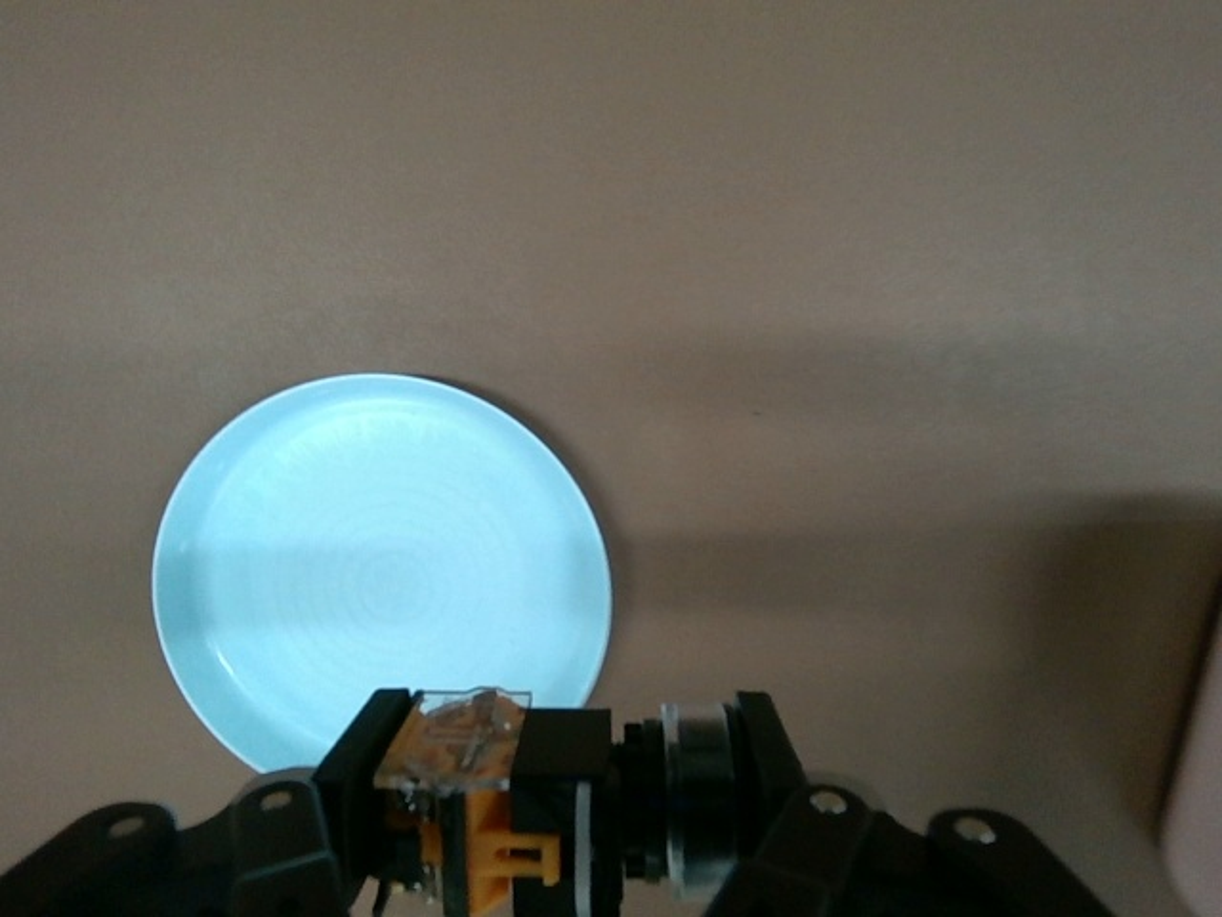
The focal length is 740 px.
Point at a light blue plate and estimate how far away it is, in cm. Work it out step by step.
Location: (375, 533)
Opposite edges: (155, 609), (589, 511)
Size in pixels = √((589 - 155)² + (609 - 511)²) = 445 px
True size ≈ 18.1 cm
Distance = focal length × true size / size in pixels = 740 × 18.1 / 445 = 30.1 cm
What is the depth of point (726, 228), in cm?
30.4
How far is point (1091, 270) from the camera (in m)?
0.314
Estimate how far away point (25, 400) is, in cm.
30.0
